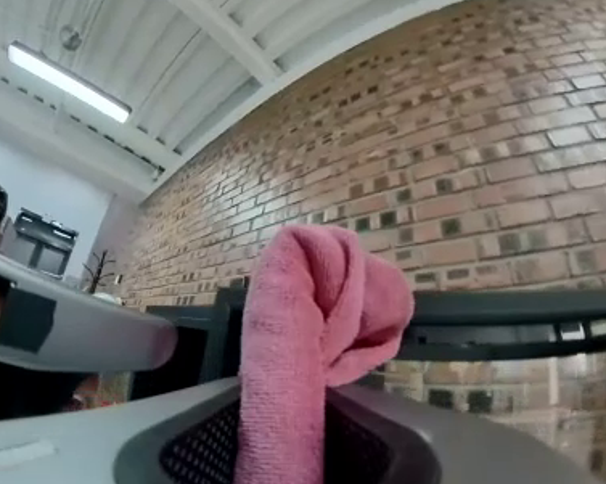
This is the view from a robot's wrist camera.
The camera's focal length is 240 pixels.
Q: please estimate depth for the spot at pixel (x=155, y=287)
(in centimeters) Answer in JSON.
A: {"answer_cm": 136}
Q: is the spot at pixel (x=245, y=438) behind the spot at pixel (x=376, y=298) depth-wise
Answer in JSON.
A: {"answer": false}
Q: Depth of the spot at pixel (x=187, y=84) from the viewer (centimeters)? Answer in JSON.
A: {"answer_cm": 177}
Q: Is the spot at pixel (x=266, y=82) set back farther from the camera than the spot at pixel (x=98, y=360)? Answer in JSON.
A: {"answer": true}
